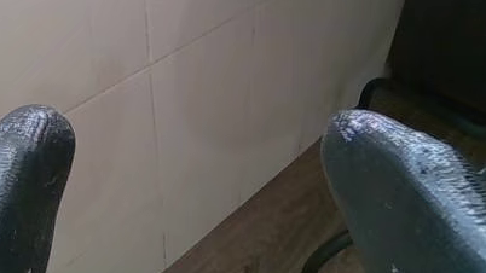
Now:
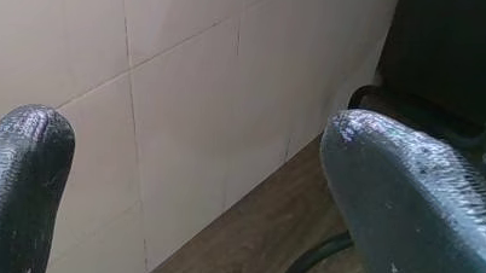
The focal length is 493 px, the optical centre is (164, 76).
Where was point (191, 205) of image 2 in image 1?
[208, 200]
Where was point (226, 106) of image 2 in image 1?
[242, 101]
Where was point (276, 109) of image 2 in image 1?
[290, 103]
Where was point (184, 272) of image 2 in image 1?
[202, 266]
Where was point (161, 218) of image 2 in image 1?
[179, 212]
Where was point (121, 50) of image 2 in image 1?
[142, 46]
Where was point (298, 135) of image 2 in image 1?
[311, 129]
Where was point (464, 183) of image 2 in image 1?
on the gripper
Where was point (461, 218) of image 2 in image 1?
on the gripper
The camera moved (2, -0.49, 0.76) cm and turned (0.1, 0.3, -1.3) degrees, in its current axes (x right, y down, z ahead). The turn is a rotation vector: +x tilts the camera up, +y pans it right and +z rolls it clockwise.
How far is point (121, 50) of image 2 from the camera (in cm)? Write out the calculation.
In image 1: (142, 46)
Lens distortion: small
Without the rotation = (142, 46) rotated by (-0.1, -0.3, 1.3) degrees = (140, 46)
Shift in x = 140 - 121 = 19 px
Pixels from centre = 140 - 164 = -24 px
Depth = (focal length * move right - pixels from centre * move ahead) / shift = (493 * 2 - (-24) * 0.76) / 19 = (986 - (-18.24)) / 19 = 1004.24 / 19 = 52.9 cm
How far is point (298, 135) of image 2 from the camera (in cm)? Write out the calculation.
In image 1: (311, 129)
Lens distortion: small
Without the rotation = (311, 129) rotated by (-0.1, -0.3, 1.3) degrees = (307, 133)
Shift in x = 307 - 298 = 9 px, too small to triangulate
Estimated depth ~ 97.2 cm
